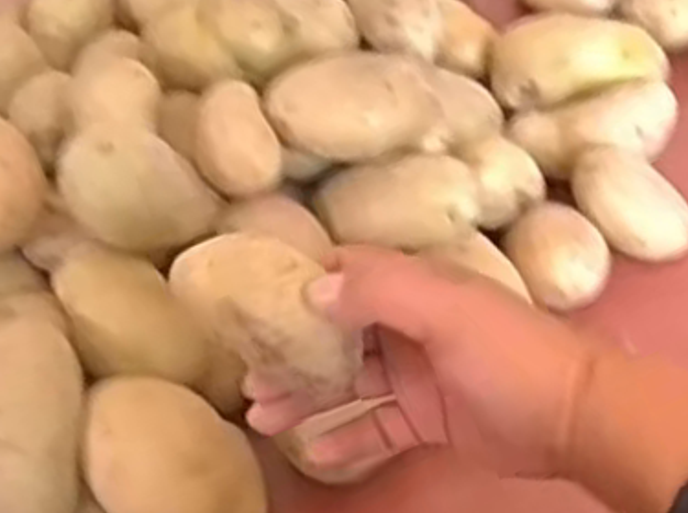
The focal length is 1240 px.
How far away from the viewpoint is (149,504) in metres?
0.533

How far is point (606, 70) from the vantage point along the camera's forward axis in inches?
27.88

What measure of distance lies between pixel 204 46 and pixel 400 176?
134 mm

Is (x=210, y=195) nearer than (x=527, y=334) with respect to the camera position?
No

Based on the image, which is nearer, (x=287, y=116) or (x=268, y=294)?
(x=268, y=294)

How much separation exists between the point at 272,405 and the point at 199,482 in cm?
6.2

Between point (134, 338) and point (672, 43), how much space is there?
0.387m

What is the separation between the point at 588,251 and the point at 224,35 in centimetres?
22.0

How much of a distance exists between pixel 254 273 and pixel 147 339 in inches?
5.36

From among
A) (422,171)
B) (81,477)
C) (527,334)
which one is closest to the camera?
(527,334)

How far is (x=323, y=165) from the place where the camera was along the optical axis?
0.642 m

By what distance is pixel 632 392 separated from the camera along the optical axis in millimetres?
414

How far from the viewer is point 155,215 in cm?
57.6

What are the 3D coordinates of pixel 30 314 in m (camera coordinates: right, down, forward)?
(-0.146, 0.027, 0.581)

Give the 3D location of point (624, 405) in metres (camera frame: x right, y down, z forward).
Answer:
(0.094, 0.050, 0.413)

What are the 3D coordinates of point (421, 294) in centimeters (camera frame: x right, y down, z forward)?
(2.7, 1.3, 43.4)

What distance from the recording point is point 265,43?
65.8cm

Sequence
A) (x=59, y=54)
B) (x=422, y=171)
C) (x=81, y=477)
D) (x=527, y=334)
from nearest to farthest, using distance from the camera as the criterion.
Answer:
(x=527, y=334) → (x=81, y=477) → (x=422, y=171) → (x=59, y=54)

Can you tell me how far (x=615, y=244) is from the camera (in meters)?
0.658

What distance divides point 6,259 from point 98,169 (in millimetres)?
95

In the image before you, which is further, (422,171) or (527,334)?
(422,171)

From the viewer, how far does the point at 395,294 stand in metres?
0.435

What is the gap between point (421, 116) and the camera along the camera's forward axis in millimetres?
619
